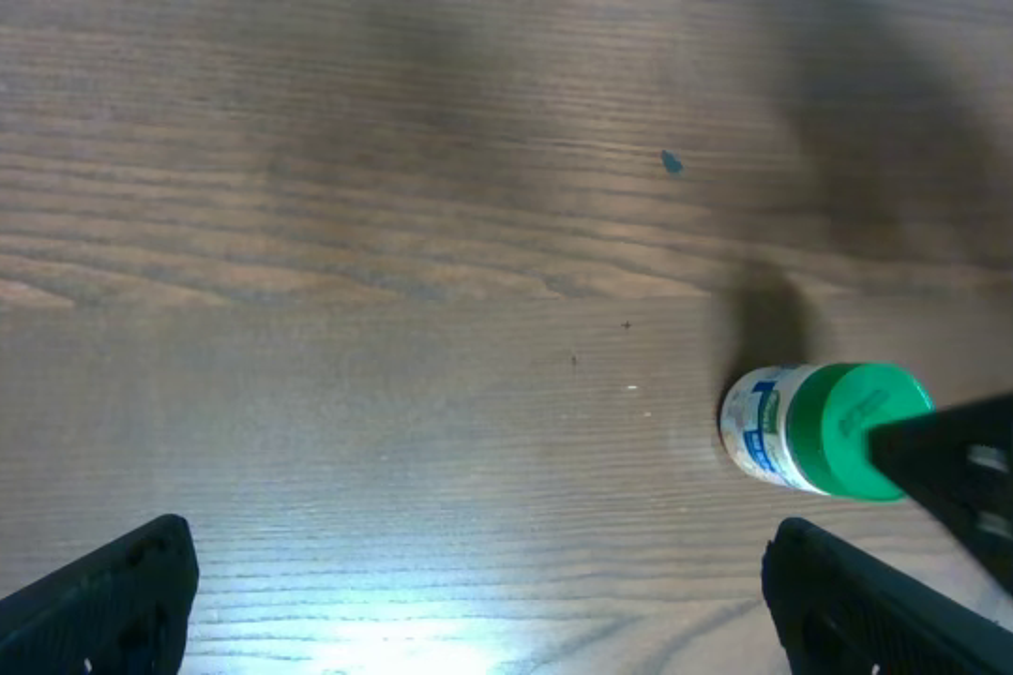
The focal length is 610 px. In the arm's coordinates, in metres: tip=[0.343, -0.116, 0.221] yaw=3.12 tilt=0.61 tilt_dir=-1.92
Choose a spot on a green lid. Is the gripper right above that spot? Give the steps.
Green lid: pixel (856, 396)
Where the gripper would land: (376, 454)
Offset right in the image ≈ 0.214 m
Offset up in the image ≈ 0.031 m
Image right, in the arm's axes = (cos(yaw), sin(yaw)) = (cos(3.12), sin(3.12)) = (-1.000, 0.022)
Image up, in the arm's axes = (-sin(yaw), cos(yaw)) = (-0.022, -1.000)
Move = offset right * image right + offset up * image up = 0.214 * (-1.000, 0.022) + 0.031 * (-0.022, -1.000) = (-0.215, -0.026) m
New position = tip + move = (0.343, -0.116) + (-0.215, -0.026) = (0.128, -0.142) m
Distance to move = sqrt((-0.215)^2 + (-0.026)^2) = 0.217 m
Lined up (within 0.02 m)? 0.217 >= 0.02, so no
